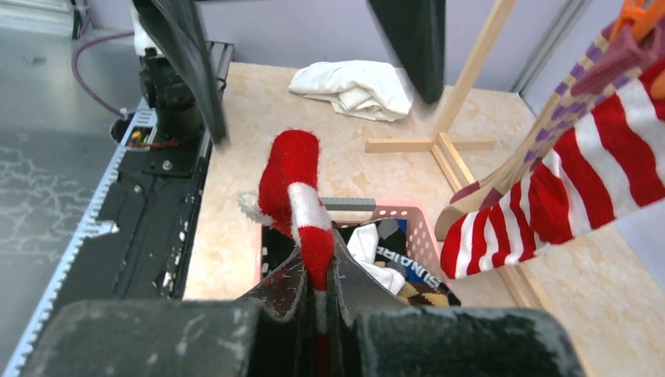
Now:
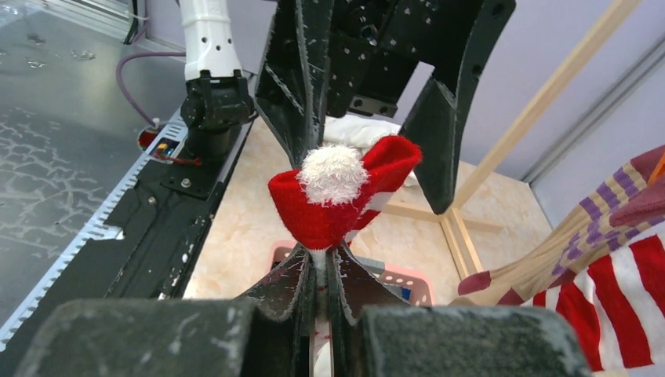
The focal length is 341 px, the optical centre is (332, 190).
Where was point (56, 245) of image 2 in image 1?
[54, 249]
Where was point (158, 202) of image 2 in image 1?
[143, 189]
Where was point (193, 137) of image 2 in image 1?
[163, 118]
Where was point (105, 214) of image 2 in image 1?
[95, 211]
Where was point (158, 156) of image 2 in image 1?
[134, 145]
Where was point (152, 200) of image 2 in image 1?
[138, 189]
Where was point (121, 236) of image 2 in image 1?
[115, 229]
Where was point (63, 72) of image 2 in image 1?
[18, 83]
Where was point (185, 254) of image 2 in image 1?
[182, 233]
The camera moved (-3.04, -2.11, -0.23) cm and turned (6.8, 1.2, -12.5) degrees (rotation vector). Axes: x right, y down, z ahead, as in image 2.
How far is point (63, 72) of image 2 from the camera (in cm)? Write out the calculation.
In image 1: (18, 83)
Lens distortion: small
With the camera's turn undone = (18, 83) rotated by (-6.8, -1.2, 12.5) degrees = (44, 60)
Disparity in x = 44 − 63 = -19 px
Pixels from centre = 44 − 332 = -288 px
Depth = (focal length × move right − pixels from centre × move ahead) / disparity = (341 × (-3.04) − (-288) × (-0.23)) / (-19) = (-1036.64 − 66.24) / (-19) = -1102.88 / (-19) = 58.0 cm
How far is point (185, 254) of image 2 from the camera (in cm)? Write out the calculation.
In image 1: (182, 233)
Lens distortion: small
With the camera's turn undone = (182, 233) rotated by (-6.8, -1.2, 12.5) degrees = (160, 240)
Disparity in x = 160 − 185 = -25 px
Pixels from centre = 160 − 332 = -172 px
Depth = (focal length × move right − pixels from centre × move ahead) / disparity = (341 × (-3.04) − (-172) × (-0.23)) / (-25) = (-1036.64 − 39.56) / (-25) = -1076.2 / (-25) = 43.0 cm
